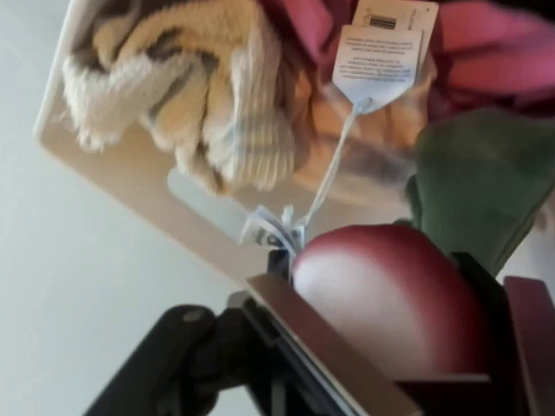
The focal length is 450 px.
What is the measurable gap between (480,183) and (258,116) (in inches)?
4.44

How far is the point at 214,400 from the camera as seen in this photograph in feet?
0.372

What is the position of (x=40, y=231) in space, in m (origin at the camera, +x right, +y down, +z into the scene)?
(-0.307, 0.031, 0.586)

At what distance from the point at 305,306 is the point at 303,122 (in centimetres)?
16.1

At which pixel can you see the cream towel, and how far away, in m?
(254, 120), 0.231 m

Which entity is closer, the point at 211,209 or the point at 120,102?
the point at 120,102

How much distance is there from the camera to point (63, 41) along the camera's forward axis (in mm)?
208

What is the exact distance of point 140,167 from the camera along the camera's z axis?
37.8 cm

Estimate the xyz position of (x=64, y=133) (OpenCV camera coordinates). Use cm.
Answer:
(-16.3, -5.7, 34.6)

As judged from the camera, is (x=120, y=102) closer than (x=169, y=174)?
Yes

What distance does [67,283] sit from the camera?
1.893 feet

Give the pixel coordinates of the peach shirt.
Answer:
(394, 136)

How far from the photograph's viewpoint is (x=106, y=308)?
1.896 feet

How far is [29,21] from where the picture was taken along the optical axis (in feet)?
2.206

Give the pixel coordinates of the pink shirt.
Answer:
(540, 52)

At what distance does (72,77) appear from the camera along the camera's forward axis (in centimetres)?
22.0

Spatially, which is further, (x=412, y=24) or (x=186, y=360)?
(x=412, y=24)

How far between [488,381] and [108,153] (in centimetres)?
33.7

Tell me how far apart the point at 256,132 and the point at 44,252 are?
0.461 metres

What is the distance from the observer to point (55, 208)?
1.955 ft

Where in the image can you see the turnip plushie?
(383, 296)
